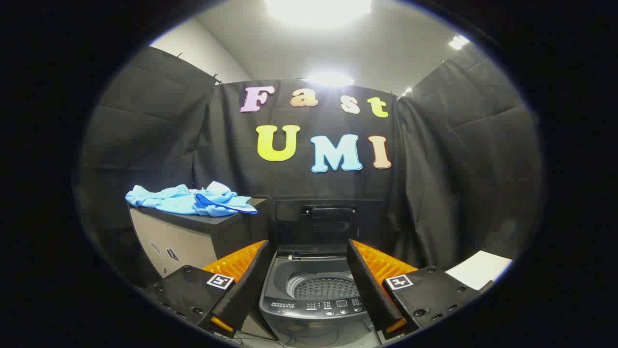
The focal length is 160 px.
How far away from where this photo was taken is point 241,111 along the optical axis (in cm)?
106.2

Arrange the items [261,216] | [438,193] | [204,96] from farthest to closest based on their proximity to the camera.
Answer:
[204,96], [438,193], [261,216]

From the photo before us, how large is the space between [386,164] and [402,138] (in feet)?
1.062

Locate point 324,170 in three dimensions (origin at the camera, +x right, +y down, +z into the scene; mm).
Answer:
(76, -81, 1063)

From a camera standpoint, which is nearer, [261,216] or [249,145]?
[261,216]

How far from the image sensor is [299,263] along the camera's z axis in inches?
17.92

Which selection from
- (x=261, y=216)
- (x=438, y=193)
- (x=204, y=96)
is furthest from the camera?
(x=204, y=96)

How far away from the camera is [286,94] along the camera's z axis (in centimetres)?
114.1

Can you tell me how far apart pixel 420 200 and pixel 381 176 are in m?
0.354

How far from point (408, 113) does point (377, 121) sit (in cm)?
32.7

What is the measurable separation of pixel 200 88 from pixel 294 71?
6.588 feet

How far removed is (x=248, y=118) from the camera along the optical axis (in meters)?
1.074

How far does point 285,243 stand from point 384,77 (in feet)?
10.131

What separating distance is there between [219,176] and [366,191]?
103.4 centimetres

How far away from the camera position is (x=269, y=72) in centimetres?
213.6

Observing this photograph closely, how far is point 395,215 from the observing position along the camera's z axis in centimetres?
106.1

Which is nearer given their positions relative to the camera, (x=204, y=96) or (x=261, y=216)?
(x=261, y=216)

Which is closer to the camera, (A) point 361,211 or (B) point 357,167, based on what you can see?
(A) point 361,211

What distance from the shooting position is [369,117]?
1165mm

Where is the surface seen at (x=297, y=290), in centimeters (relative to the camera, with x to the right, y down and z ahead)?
(-5.1, 39.6, 37.9)

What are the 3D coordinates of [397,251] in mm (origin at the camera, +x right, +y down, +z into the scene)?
(644, 620, 980)

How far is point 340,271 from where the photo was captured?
469 millimetres

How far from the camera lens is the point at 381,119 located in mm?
1176
